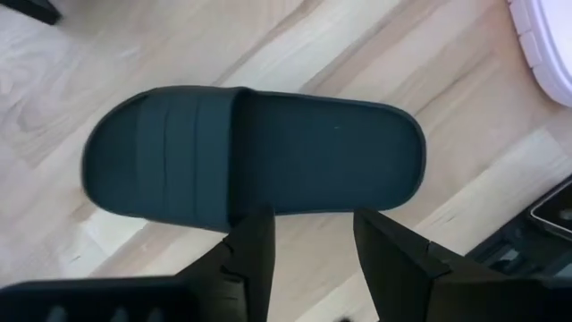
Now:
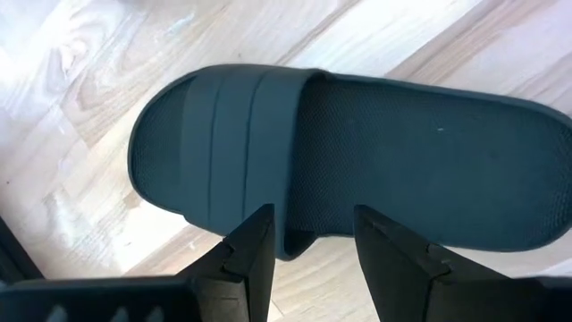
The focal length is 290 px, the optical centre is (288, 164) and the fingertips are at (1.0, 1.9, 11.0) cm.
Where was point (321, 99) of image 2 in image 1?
[249, 111]
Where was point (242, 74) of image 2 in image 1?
[186, 93]
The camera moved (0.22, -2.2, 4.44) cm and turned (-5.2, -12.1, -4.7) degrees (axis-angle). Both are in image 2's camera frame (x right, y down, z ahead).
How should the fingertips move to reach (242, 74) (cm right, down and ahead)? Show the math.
In image 1: (186, 93)
Lens distortion: small
Corrected for the turn = (186, 93) rotated by (5.2, 12.1, 4.7) degrees = (256, 63)
Disparity in x = 256 - 242 = 14 px
Pixels from centre = 256 - 288 = -32 px
Depth = (focal length * move right - pixels from centre * move ahead) / disparity = (290 * 0.22 - (-32) * 4.44) / 14 = (63.8 - (-142.08)) / 14 = 205.88 / 14 = 14.7 cm
Right of the camera = (x - centre x) * depth / focal length = (242 - 288) * 14.7 / 290 = -2.3 cm
Down from the camera = (y - centre y) * depth / focal length = (74 - 164) * 14.7 / 290 = -4.6 cm
From the fingertips = (right, down, depth) - fingertips = (-2.3, -4.6, 14.7) - (1.0, 1.9, 11.0) = (-3.3, -6.5, 3.7) cm
Between the fingers? no
